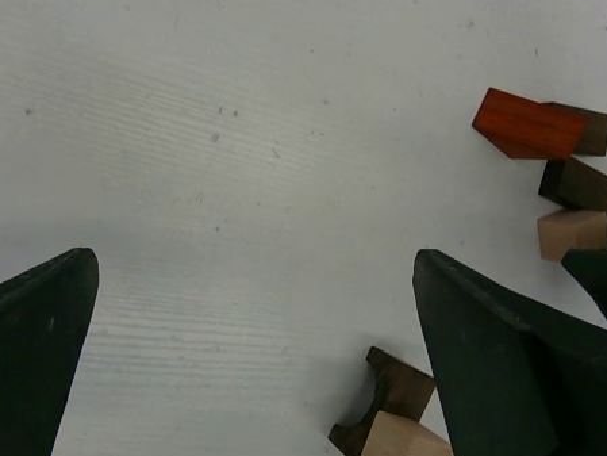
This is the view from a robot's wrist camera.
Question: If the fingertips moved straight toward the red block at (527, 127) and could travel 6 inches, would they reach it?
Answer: no

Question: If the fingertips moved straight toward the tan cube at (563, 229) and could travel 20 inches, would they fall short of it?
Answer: no

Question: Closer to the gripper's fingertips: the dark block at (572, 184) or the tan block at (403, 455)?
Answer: the tan block

